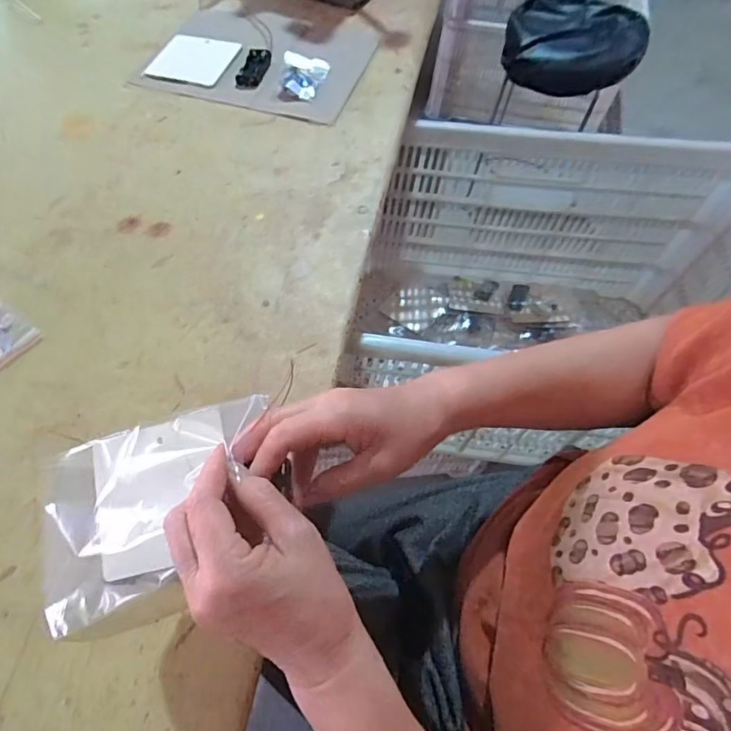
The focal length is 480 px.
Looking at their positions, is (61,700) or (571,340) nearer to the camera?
(61,700)

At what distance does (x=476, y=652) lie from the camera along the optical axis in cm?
37.1

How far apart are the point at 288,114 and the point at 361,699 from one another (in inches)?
23.60

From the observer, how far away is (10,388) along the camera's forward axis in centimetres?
36.4

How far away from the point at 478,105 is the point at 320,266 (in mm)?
1665

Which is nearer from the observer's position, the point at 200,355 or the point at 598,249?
the point at 200,355

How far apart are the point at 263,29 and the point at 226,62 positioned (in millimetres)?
85

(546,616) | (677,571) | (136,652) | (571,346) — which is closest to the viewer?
(677,571)

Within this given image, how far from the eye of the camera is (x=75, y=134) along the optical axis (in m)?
0.55

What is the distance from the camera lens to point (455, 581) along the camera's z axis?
1.465ft

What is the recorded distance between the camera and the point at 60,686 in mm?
261

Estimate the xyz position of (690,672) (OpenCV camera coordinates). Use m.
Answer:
(0.142, 0.137, 0.224)

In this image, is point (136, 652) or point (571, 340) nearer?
point (136, 652)

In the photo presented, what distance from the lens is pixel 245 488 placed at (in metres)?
0.26

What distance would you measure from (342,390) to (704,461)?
204mm

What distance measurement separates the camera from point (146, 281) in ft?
1.44

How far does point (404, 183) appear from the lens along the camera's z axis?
0.85 meters

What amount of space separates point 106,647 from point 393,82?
0.68 meters

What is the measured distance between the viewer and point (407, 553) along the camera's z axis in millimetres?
466

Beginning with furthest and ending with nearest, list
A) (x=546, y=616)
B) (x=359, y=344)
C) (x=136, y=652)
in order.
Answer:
(x=359, y=344) → (x=546, y=616) → (x=136, y=652)

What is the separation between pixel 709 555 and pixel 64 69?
831 millimetres

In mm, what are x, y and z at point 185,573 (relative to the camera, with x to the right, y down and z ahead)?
(-95, 110, 234)

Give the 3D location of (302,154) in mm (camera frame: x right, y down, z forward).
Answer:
(-75, -236, 554)
